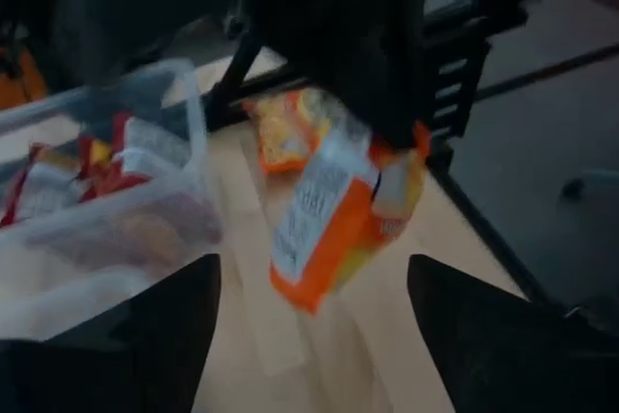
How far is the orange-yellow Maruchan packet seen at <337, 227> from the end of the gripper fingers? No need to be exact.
~6 cm
